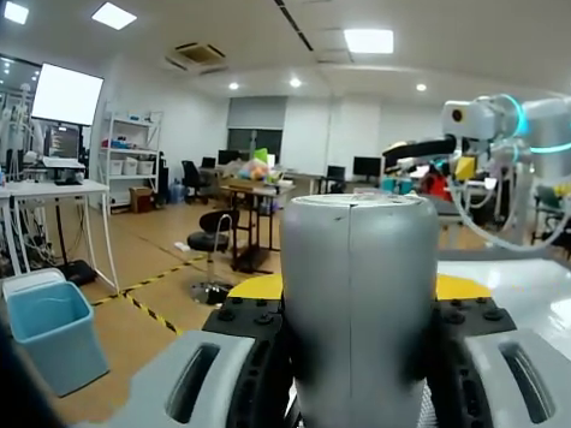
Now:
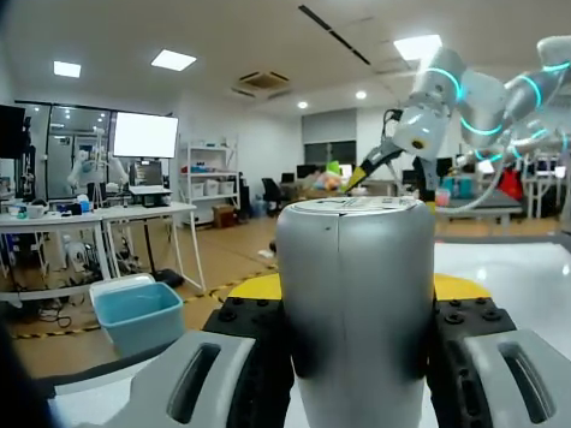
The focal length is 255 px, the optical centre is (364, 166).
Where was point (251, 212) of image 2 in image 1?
[169, 197]
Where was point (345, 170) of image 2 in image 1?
[269, 160]
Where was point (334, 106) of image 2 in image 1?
[266, 91]
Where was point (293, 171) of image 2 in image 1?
[215, 156]
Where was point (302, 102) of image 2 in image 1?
[234, 83]
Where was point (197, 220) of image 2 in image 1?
[114, 202]
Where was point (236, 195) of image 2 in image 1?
[154, 177]
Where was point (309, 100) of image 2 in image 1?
[242, 81]
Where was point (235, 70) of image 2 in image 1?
[174, 37]
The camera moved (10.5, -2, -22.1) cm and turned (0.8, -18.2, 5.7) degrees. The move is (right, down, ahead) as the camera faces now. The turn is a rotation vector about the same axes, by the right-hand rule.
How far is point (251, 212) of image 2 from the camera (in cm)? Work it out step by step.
Same point in image 1: (169, 197)
Lens distortion: too large to triangulate
Depth by eye ≈ 487.3 cm
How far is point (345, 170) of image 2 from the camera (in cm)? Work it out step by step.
Same point in image 1: (269, 160)
Lens distortion: small
Without the rotation = (269, 160) rotated by (-0.8, 18.2, -5.7) degrees = (354, 169)
Shift in x = 354 − 345 = 9 px, too small to triangulate
Depth by eye ≈ 553.4 cm
